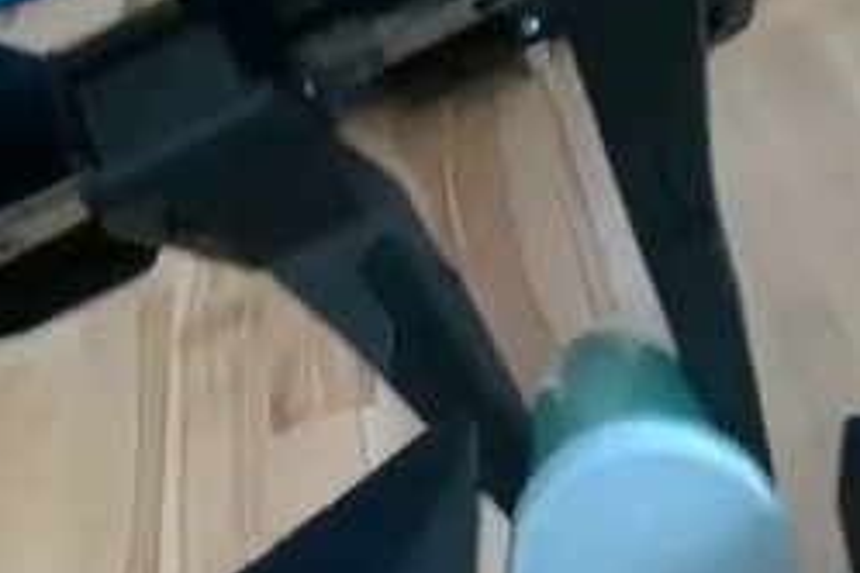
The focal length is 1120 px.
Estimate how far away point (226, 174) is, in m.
0.149
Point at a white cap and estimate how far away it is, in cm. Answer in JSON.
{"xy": [647, 564], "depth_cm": 10.4}
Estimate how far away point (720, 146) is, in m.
0.480
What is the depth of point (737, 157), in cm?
47.5
